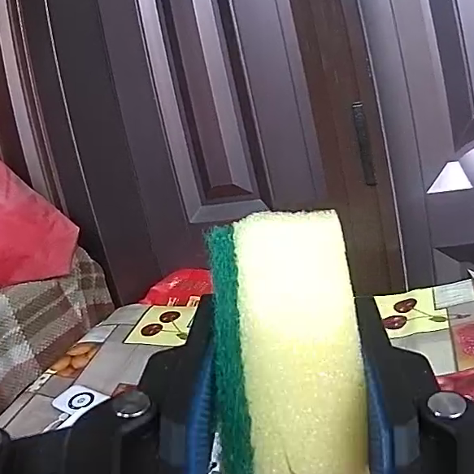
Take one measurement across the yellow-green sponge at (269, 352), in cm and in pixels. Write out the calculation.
Physical span: about 2.5 cm
Edge pixels: (215, 355), (359, 349)
Span in pixels = sqrt((359 - 215)^2 + (355 - 349)^2) = 144 px
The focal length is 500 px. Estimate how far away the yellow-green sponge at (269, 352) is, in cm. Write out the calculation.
Distance = focal length * physical span / span in pixels = 500 * 2.5 / 144 = 8.7 cm
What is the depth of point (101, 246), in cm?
102.9
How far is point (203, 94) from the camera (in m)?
1.065
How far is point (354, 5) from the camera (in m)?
0.799
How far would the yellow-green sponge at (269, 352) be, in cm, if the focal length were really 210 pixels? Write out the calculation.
Distance = focal length * physical span / span in pixels = 210 * 2.5 / 144 = 3.6 cm
